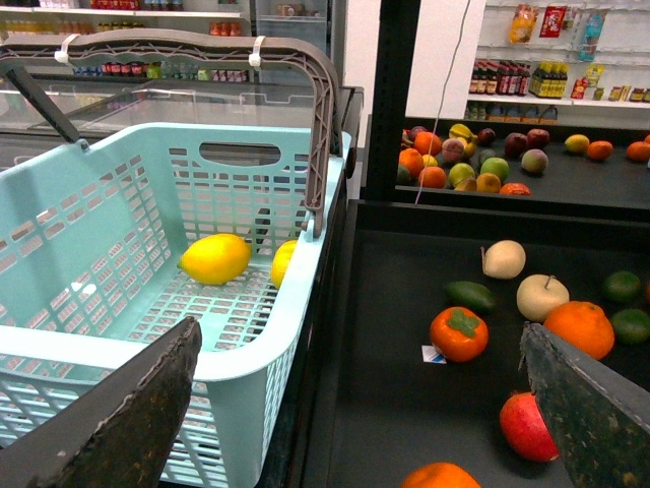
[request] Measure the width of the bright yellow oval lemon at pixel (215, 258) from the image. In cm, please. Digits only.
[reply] 6.7
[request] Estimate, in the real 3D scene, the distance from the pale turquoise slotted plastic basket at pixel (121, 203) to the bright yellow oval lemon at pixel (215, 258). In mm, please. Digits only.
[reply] 124
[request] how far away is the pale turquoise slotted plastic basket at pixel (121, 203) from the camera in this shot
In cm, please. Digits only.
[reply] 46.6
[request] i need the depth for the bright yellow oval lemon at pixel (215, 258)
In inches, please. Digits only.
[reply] 19.5
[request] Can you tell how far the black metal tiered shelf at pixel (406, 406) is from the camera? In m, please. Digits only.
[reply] 0.567
